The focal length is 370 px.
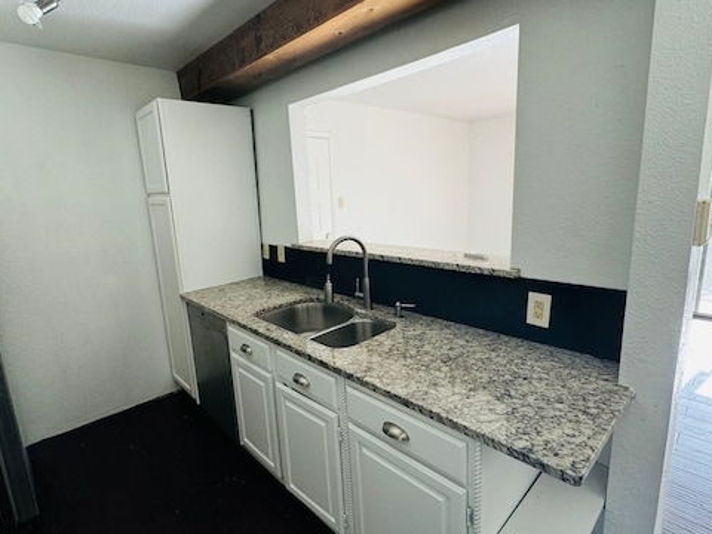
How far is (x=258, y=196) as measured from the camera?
268 centimetres

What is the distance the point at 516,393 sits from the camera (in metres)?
1.15

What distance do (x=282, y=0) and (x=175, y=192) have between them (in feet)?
4.03

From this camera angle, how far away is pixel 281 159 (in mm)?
2441

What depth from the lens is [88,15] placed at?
174 centimetres

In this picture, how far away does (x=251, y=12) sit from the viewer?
1.82 meters

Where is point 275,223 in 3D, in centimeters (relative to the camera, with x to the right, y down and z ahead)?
(-58, -31, 261)

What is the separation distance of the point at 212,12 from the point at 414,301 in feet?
5.64

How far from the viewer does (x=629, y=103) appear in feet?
3.76

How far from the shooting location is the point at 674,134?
972mm

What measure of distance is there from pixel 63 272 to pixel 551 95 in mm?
2751

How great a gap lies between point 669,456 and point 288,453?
1.41 metres

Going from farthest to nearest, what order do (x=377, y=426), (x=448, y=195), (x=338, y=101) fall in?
(x=448, y=195) > (x=338, y=101) > (x=377, y=426)

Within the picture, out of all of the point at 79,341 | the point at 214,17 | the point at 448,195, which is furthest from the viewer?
the point at 448,195

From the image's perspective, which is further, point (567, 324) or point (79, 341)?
point (79, 341)

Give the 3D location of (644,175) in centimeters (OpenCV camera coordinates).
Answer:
(76, -24, 103)

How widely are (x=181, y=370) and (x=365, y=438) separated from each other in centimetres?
190

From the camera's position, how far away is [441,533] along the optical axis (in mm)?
1137

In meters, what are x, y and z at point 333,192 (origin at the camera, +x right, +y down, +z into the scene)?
(-0.25, -0.79, 3.93)

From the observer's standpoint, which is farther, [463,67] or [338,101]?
[338,101]

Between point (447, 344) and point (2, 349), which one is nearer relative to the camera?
point (447, 344)

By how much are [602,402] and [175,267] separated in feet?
7.61

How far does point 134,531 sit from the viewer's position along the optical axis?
168cm
